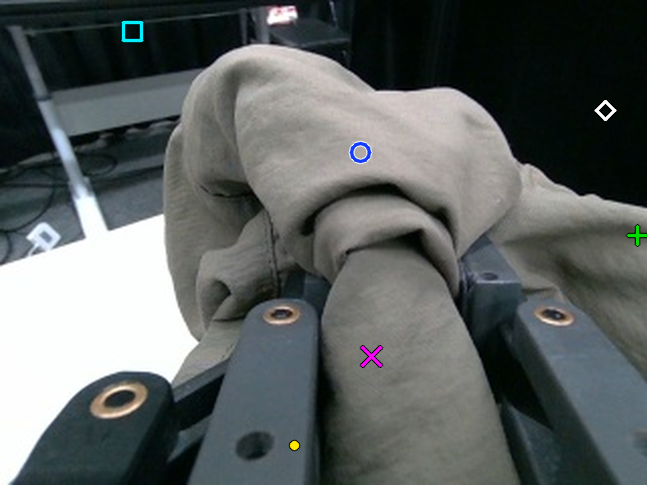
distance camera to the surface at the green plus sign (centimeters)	9.5
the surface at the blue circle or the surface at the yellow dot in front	surface at the yellow dot
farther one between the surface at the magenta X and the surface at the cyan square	surface at the cyan square
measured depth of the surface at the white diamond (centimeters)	98.9
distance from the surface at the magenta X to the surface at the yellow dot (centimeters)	2.0
